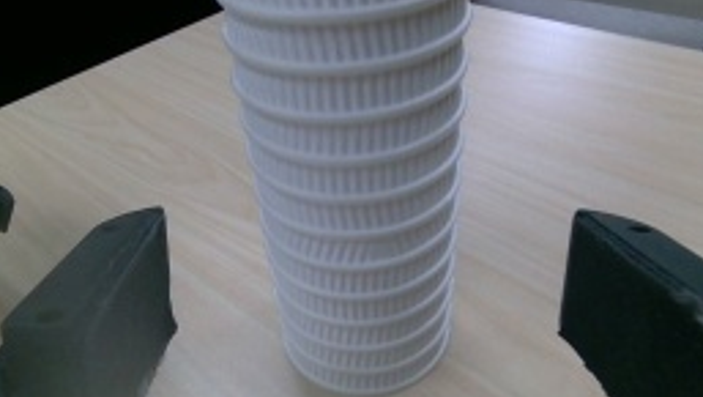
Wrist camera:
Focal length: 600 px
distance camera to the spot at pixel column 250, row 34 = 17 cm
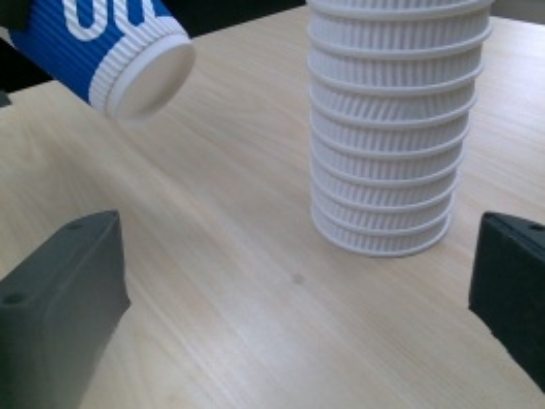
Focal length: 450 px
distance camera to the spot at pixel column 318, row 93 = 21 cm
